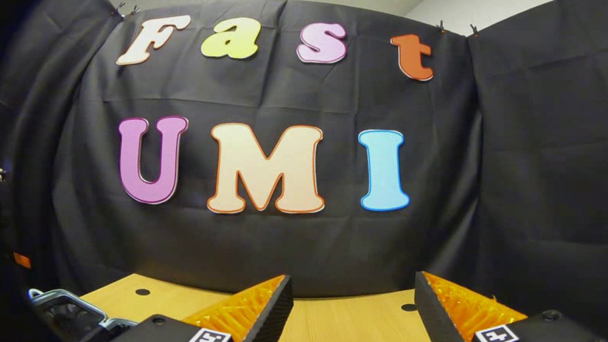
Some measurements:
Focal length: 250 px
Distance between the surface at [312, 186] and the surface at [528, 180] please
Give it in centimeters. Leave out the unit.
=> 78.7
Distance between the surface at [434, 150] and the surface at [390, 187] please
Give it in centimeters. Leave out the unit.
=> 24.5
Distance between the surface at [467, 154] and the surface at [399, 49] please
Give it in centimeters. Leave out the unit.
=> 58.2
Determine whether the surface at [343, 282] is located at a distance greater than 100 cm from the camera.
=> No
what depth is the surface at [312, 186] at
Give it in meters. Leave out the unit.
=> 0.760
